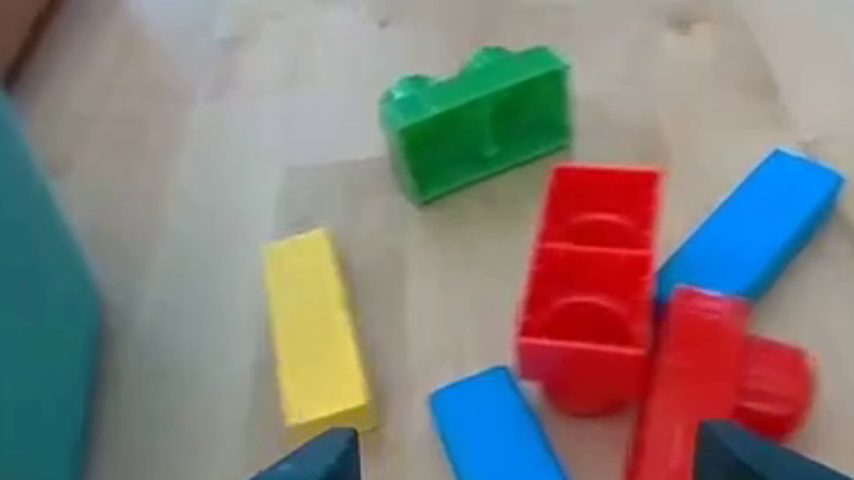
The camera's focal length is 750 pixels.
Sliding a ruler held flat across the picture from its bottom edge upward, which of the yellow block seen at [315, 345] or the green block seen at [478, 120] does the ruler reach first?
the yellow block

If image x increased to the left instead, would the x of the green block seen at [478, 120] minus the x of the yellow block seen at [315, 345] be negative or positive?
negative

If the green block seen at [478, 120] got shoved toward the yellow block seen at [315, 345], would it move to the right from the camera's view?
no

